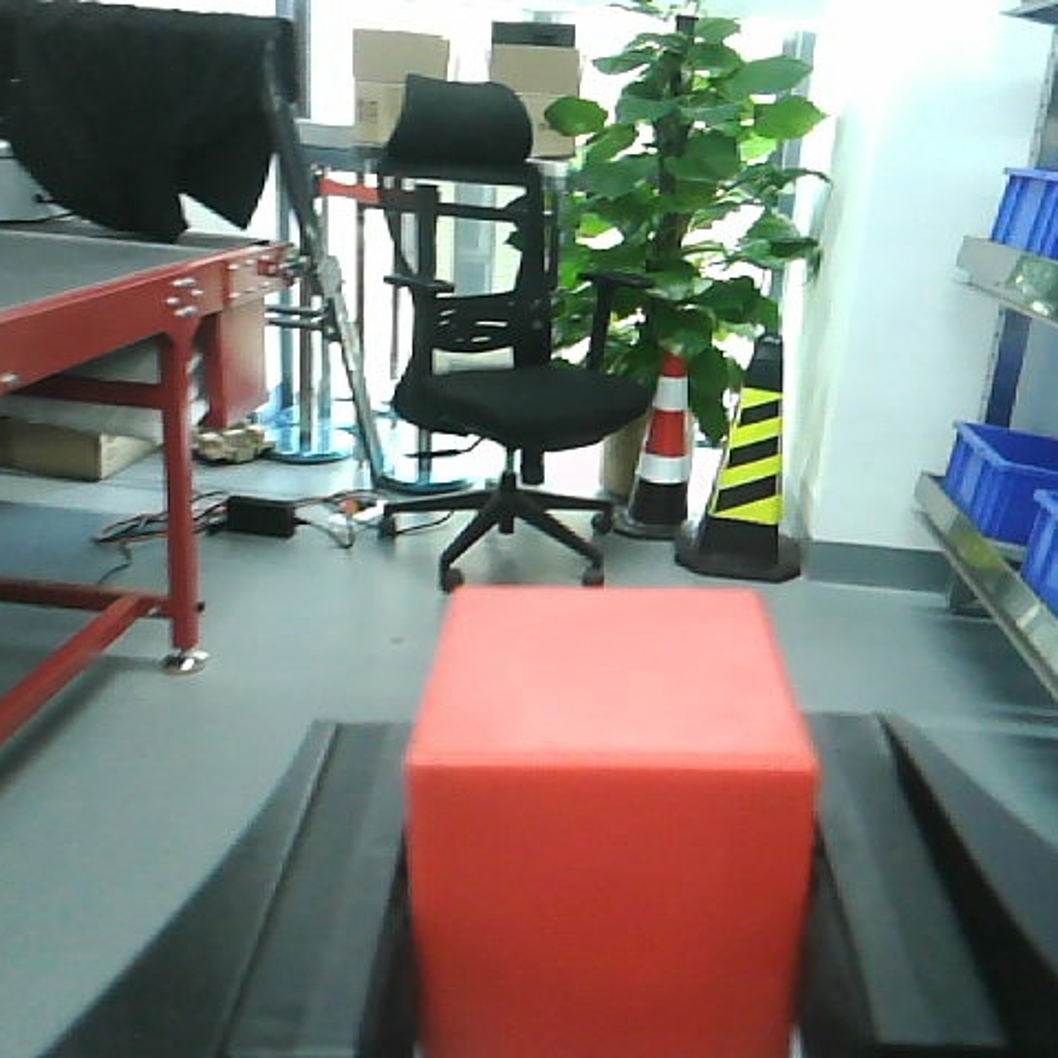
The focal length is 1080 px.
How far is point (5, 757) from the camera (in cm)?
185.9
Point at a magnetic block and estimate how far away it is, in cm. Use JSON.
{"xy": [616, 765], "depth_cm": 7.8}
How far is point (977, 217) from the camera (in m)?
2.50
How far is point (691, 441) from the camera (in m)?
3.12
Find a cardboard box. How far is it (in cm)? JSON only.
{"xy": [384, 54], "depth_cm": 308.1}
